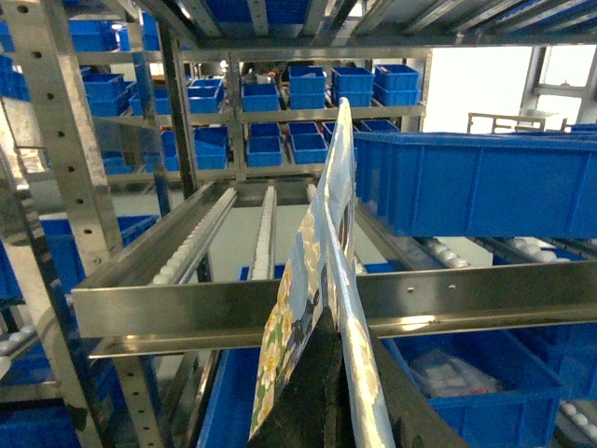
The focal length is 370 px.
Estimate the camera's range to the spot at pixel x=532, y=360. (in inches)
About 37.0 in.
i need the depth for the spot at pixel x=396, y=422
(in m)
The depth is 0.062 m.
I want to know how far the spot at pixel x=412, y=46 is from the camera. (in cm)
Around 114.4 cm.
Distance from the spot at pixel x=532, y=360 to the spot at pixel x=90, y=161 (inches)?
About 41.9 in.
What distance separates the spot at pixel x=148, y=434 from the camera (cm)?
Depth: 77.3 cm.
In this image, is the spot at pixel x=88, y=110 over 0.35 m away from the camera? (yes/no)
Yes.
